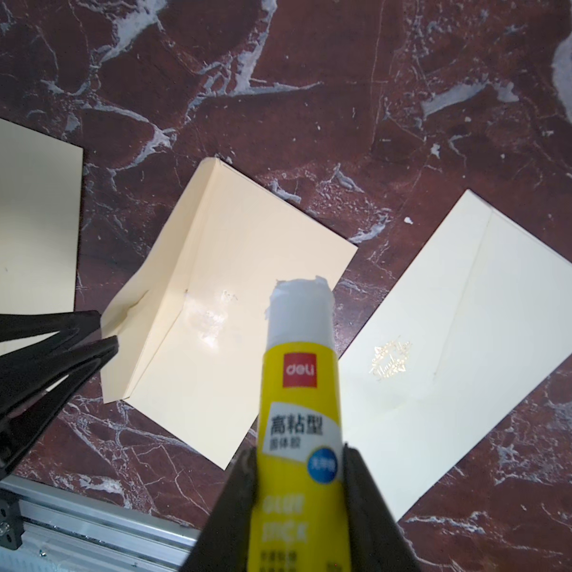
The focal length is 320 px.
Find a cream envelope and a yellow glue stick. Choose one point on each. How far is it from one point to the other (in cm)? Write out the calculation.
Cream envelope: pixel (490, 308), depth ≈ 20.5 cm
Yellow glue stick: pixel (300, 521), depth ≈ 7.2 cm
Gap in the image plane ≈ 12.8 cm
Depth gap = 20.5 - 7.2 = 13.3 cm
Total distance = √(gap in the image plane² + depth gap²) = √(12.8² + 13.3²) = 18.5 cm
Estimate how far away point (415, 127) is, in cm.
19.0
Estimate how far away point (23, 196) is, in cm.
26.2
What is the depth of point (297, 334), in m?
0.100
